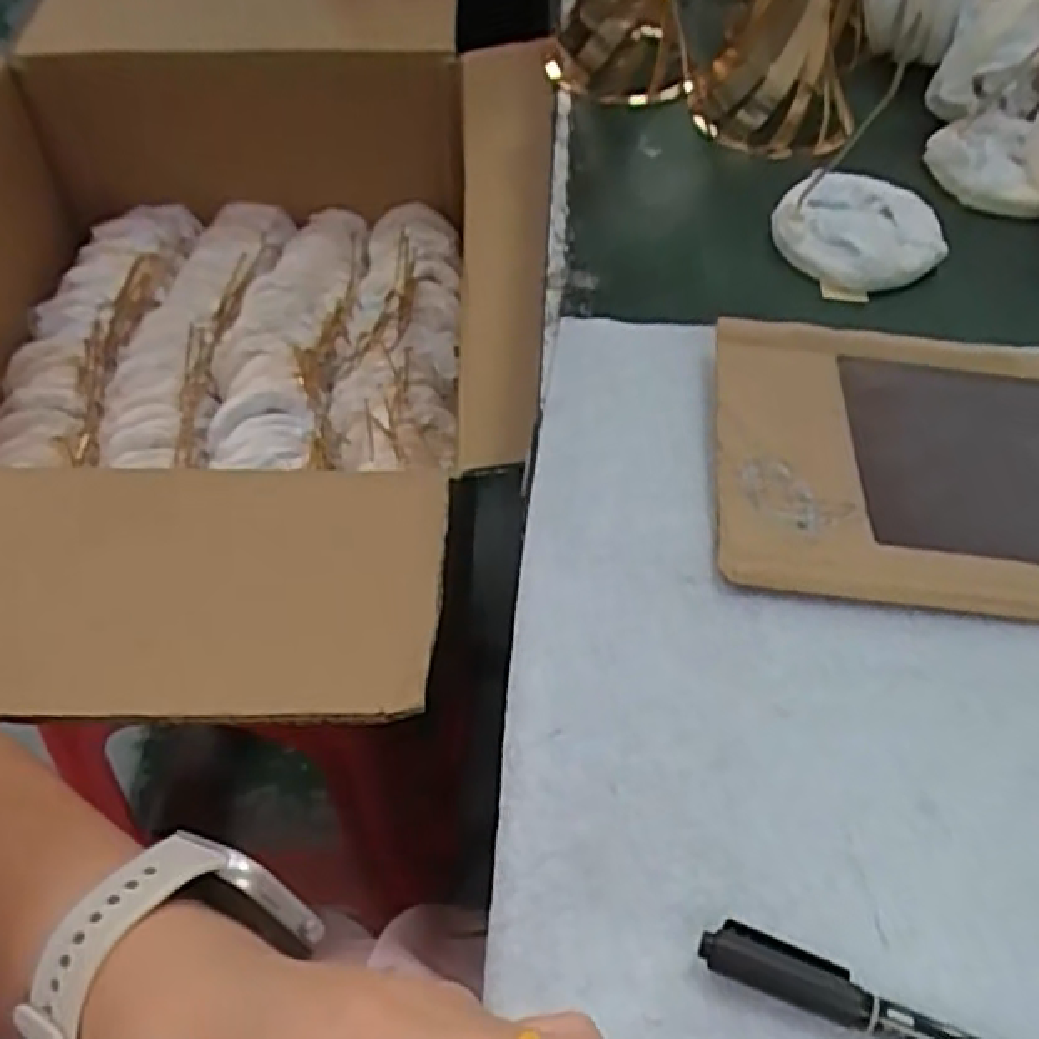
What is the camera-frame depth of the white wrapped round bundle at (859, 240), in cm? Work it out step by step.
Edges: (774, 208), (945, 257)
Real size across the line of sight ≈ 9.0 cm
Size in pixels = √((945 − 774)² + (257 − 208)²) = 178 px
Focal length ≈ 990 px
Distance = focal length × real size ÷ size in pixels = 990 × 9.0 ÷ 178 = 50.1 cm
